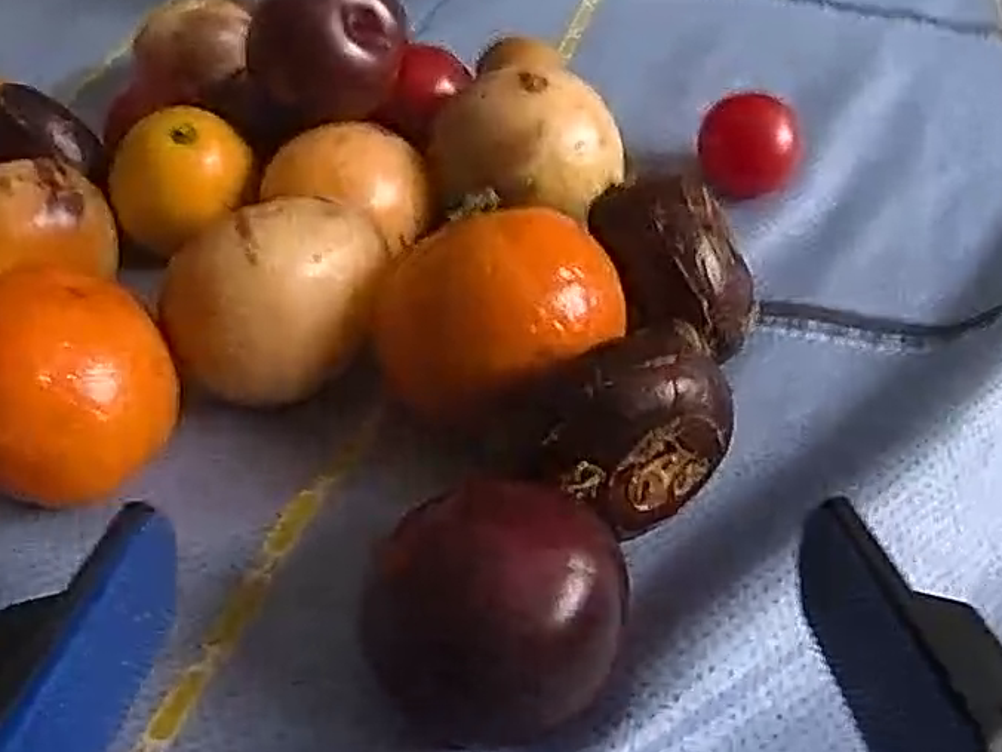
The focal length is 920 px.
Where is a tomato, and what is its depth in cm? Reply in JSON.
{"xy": [753, 131], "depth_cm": 21.8}
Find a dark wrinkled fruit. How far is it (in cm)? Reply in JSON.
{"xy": [672, 243], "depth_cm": 16.8}
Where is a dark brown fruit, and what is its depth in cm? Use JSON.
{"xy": [498, 592], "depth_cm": 11.5}
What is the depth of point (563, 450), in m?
0.137
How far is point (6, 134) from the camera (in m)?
0.209
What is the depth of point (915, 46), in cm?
28.6
